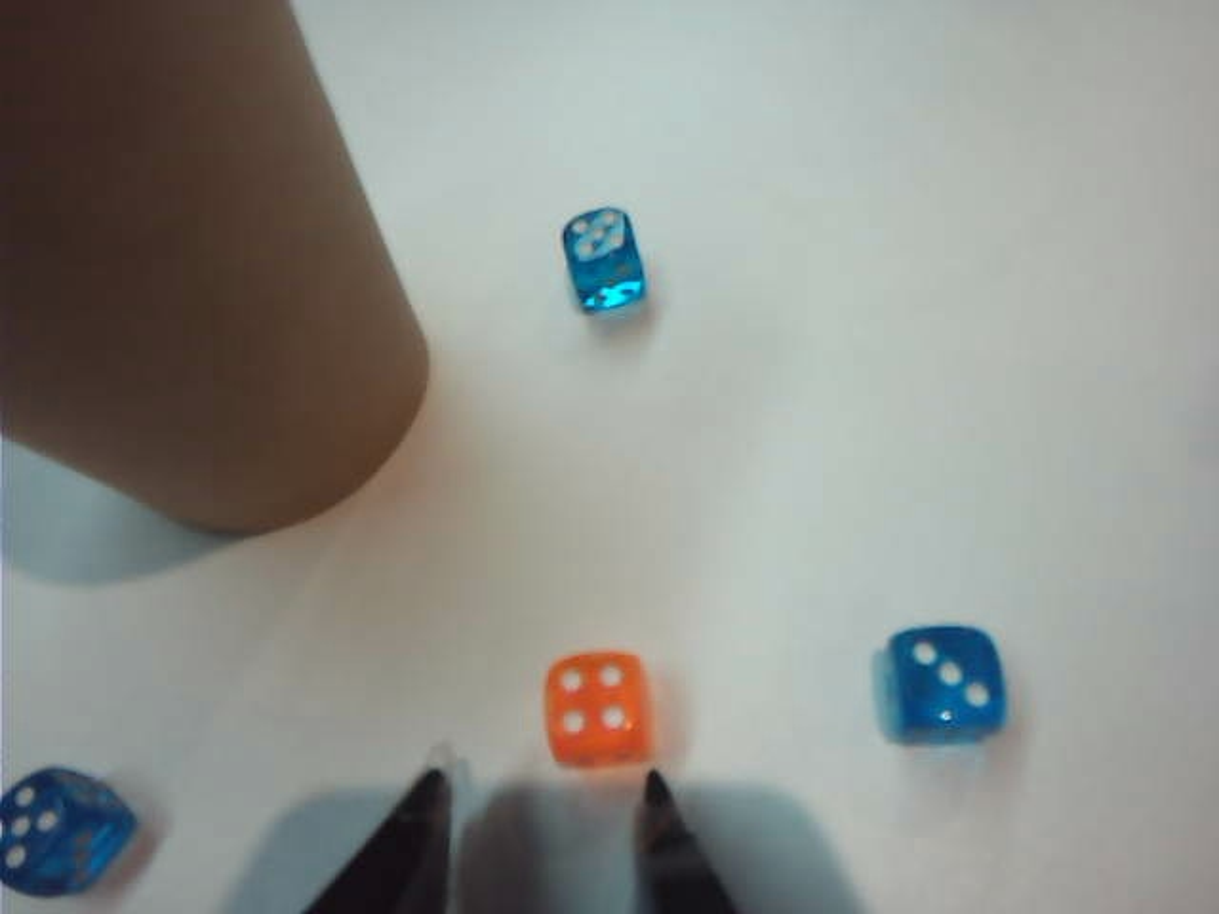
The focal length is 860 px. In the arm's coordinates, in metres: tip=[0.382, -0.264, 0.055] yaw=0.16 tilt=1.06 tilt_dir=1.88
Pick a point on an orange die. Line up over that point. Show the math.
Orange die: pixel (600, 711)
Going straight down, the gripper lands at: (580, 826)
Gap right in the picture ≈ 0.006 m
Gap up in the picture ≈ 0.011 m
Picture right, in the arm's axes = (cos(yaw), sin(yaw)) = (cos(0.16), sin(0.16)) = (0.987, 0.159)
Picture up, in the arm's axes = (-sin(yaw), cos(yaw)) = (-0.159, 0.987)
Move = gap right · picture right + gap up · picture up = 0.006 · (0.987, 0.159) + 0.011 · (-0.159, 0.987) = (0.004, 0.012) m
Target = tip + move = (0.382, -0.264) + (0.004, 0.012) = (0.386, -0.252) m
Distance to move = √(0.004² + 0.012²) = 0.013 m
Lined up already (within 0.02 m)? 0.013 < 0.02, so yes
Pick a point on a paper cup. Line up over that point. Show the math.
Paper cup: pixel (181, 267)
Going straight down, the gripper lands at: (580, 826)
Gap right in the picture ≈ -0.027 m
Gap up in the picture ≈ 0.045 m
Picture right, in the arm's axes = (cos(yaw), sin(yaw)) = (cos(0.16), sin(0.16)) = (0.987, 0.159)
Picture up, in the arm's axes = (-sin(yaw), cos(yaw)) = (-0.159, 0.987)
Move = gap right · picture right + gap up · picture up = -0.027 · (0.987, 0.159) + 0.045 · (-0.159, 0.987) = (-0.034, 0.040) m
Target = tip + move = (0.382, -0.264) + (-0.034, 0.040) = (0.348, -0.224) m
Distance to move = √((-0.034)² + 0.040²) = 0.052 m
Lined up already (within 0.02 m)? 0.052 ≥ 0.02, so no
